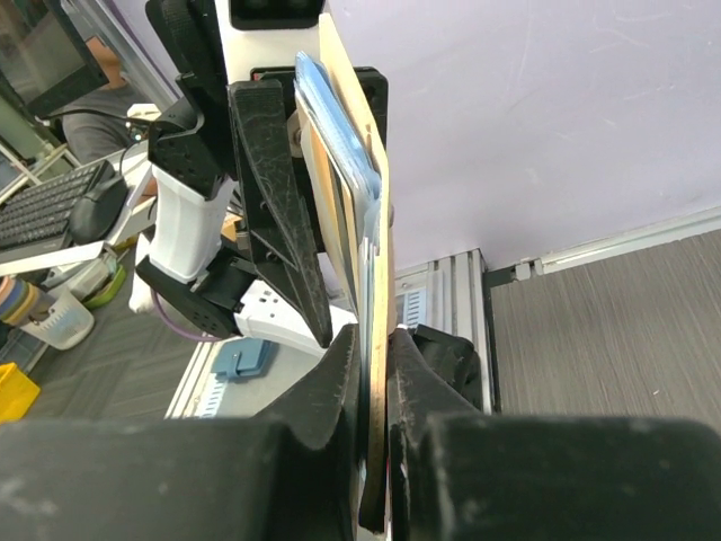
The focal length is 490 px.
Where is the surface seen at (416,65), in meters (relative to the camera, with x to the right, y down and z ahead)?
(0.071, -0.257, 0.612)

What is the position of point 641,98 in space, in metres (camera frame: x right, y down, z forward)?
(0.356, -0.218, 0.598)

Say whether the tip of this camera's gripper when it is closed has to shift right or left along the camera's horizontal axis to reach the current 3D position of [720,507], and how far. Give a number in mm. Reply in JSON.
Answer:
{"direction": "right", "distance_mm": 19}

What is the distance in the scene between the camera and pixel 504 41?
0.58 metres

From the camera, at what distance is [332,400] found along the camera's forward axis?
0.284 ft

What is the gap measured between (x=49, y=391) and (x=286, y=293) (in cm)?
345.7

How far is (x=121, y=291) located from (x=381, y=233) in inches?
156.33

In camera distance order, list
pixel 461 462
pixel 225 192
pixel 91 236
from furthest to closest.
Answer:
pixel 91 236 > pixel 225 192 > pixel 461 462

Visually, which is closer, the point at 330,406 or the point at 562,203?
the point at 330,406

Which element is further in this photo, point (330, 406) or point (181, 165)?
point (181, 165)

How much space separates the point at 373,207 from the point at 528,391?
0.52 m

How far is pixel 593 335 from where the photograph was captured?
583 millimetres

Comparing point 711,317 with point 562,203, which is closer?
point 711,317

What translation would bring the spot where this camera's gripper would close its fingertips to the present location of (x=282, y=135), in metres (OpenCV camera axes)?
(-0.039, -0.080, 0.072)

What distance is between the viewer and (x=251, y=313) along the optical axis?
1.764ft

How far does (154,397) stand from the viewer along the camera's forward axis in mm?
2440

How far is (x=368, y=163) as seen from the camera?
0.409 feet

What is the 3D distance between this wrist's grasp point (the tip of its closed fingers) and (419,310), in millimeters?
620

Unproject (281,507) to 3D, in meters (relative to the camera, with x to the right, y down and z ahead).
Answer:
(-0.006, 0.017, 0.036)

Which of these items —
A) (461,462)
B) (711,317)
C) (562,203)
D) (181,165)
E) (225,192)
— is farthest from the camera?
(562,203)

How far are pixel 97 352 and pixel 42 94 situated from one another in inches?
113.22

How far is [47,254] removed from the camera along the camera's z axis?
0.64 meters

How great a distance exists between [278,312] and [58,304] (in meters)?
3.30

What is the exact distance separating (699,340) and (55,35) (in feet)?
2.47

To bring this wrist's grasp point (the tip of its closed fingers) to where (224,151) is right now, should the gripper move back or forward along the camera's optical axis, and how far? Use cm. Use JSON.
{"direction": "forward", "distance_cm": 19.7}

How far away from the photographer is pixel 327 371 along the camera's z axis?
10.3 cm

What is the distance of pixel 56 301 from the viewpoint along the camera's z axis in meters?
3.25
